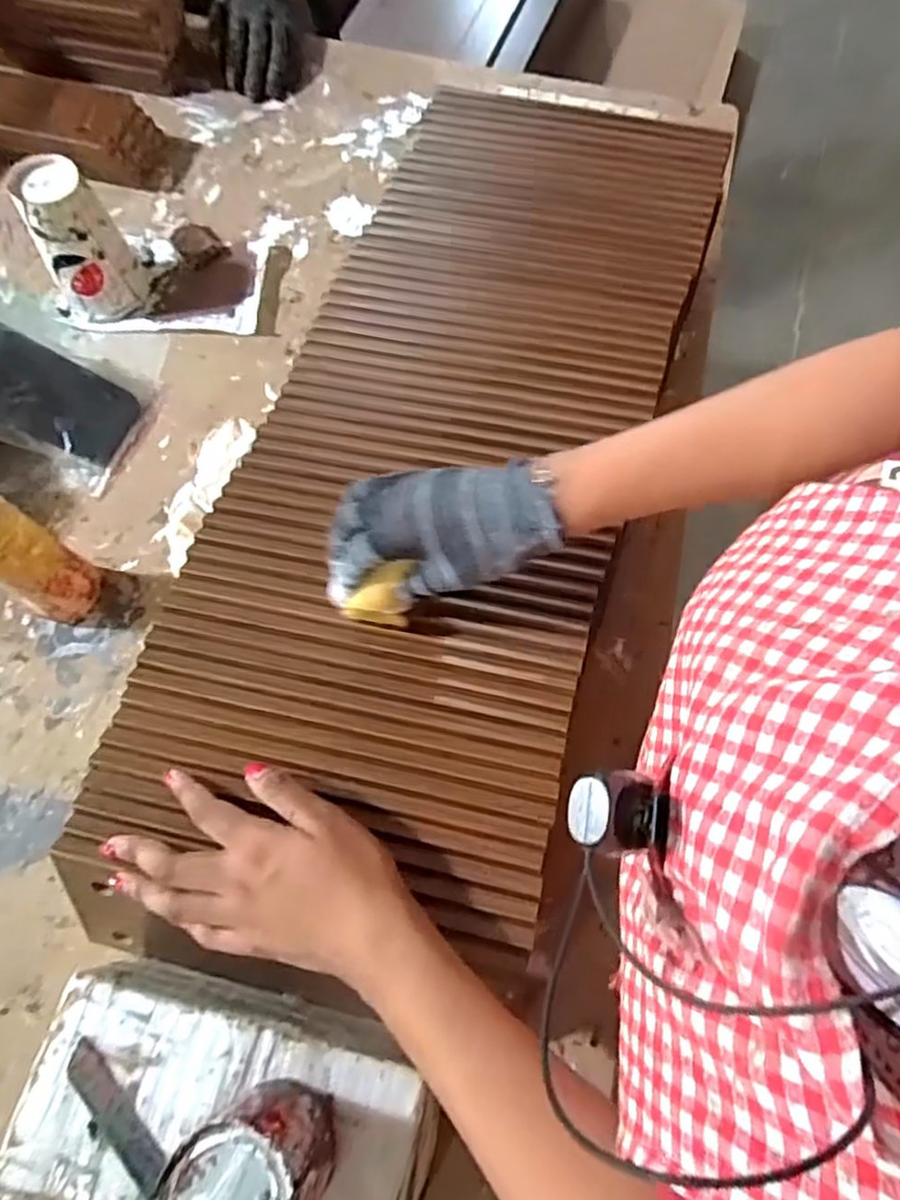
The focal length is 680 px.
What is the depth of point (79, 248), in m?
0.630
